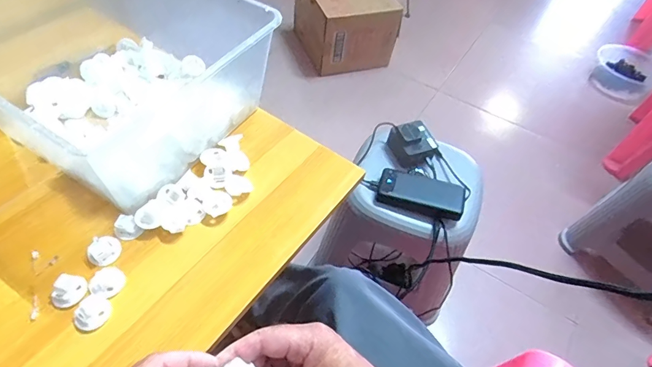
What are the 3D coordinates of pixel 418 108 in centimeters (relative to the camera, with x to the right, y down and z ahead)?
(34.2, -27.7, 154.1)

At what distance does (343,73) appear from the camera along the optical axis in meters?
1.471

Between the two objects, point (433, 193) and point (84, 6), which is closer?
point (84, 6)

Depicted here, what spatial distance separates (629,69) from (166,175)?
175.1 cm

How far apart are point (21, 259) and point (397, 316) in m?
0.428

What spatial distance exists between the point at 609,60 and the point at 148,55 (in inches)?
64.52

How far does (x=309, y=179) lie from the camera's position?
0.509 metres

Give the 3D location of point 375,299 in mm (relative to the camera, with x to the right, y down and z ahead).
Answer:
(63, 147, 524)

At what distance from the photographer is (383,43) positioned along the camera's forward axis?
1.416m

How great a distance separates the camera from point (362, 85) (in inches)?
60.09

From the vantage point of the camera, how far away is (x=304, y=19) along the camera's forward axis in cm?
147.5

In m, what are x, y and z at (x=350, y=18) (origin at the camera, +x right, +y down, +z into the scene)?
(0.076, -0.516, 1.285)

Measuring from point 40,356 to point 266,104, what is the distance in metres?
1.273

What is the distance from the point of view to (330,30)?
1324mm

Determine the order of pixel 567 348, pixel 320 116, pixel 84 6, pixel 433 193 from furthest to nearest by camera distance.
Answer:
1. pixel 320 116
2. pixel 567 348
3. pixel 433 193
4. pixel 84 6

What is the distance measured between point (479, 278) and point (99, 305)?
0.881 meters

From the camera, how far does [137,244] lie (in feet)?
1.488

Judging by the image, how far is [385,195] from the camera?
770 mm

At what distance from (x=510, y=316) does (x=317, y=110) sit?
0.941 metres

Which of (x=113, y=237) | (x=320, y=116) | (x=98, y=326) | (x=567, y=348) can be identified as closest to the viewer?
(x=98, y=326)

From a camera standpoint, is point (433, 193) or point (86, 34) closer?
point (86, 34)

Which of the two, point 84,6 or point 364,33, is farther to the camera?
point 364,33

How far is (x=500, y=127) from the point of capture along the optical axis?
1396mm
